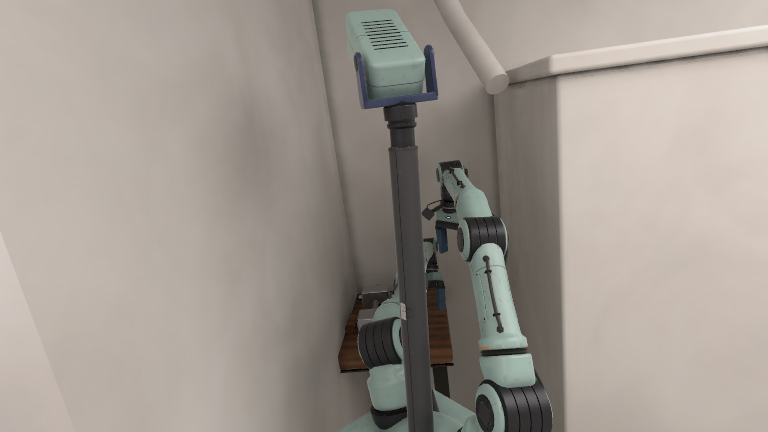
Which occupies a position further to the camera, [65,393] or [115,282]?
[115,282]

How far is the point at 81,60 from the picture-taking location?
18.59 inches

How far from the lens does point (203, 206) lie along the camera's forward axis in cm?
69.6

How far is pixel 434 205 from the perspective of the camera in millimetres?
1810

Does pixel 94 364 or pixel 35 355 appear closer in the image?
pixel 35 355

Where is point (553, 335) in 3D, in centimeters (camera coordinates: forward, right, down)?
(114.0, 46.2, 32.5)

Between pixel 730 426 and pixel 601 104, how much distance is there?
2.989ft

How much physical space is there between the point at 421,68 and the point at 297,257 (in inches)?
25.68

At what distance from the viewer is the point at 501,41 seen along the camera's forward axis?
1.620 metres

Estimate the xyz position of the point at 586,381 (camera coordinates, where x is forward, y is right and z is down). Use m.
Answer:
(1.081, 0.523, 0.428)

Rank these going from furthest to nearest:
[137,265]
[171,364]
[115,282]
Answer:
[171,364], [137,265], [115,282]

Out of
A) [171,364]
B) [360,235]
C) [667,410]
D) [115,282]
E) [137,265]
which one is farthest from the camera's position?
[360,235]

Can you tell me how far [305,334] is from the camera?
1.148 m

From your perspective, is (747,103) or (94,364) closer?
(94,364)

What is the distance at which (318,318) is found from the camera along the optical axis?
128.5 centimetres

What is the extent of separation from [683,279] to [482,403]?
0.627 meters

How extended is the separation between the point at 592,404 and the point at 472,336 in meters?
0.874

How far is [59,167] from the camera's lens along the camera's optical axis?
0.430 m

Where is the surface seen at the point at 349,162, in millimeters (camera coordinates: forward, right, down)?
(1790, -148, -229)

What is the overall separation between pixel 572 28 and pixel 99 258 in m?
1.703

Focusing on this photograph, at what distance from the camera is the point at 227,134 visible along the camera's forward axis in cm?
80.9

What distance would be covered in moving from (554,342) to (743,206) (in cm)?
53.8

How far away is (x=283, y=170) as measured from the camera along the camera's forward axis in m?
1.107
